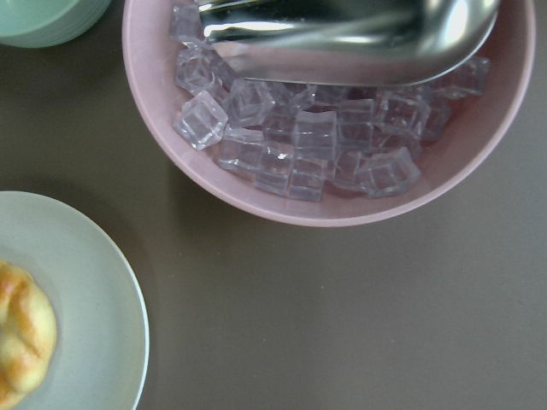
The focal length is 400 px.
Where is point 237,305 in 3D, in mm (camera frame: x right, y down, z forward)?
(-27, 74, 289)

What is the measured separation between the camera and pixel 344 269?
286 mm

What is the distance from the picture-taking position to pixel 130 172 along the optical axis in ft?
0.989

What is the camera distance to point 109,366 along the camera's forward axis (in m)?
0.287

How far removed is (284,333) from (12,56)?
30.4 centimetres

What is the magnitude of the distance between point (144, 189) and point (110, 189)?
27mm

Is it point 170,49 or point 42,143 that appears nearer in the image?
point 170,49

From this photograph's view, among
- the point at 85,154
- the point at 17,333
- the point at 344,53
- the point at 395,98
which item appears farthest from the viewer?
the point at 85,154

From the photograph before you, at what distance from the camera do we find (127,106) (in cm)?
30.6

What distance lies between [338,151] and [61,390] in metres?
0.264

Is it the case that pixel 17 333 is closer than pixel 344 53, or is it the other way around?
pixel 344 53

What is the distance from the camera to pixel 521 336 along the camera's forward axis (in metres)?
0.275

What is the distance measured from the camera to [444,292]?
0.281 meters

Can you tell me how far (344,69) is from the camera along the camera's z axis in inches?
7.99

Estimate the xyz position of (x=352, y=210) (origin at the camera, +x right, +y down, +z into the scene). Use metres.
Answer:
(0.041, 0.004, 0.206)

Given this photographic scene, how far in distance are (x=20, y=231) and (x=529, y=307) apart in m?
0.373

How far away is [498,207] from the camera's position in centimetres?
28.4

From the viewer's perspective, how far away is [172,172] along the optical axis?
0.300 metres

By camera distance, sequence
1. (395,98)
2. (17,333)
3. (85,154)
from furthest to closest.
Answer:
(85,154)
(17,333)
(395,98)

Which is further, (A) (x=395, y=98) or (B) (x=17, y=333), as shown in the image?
(B) (x=17, y=333)

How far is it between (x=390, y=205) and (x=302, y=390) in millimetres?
161

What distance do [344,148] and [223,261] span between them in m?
0.123

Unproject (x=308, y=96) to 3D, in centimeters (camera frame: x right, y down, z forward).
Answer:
(2.1, -6.4, 23.7)
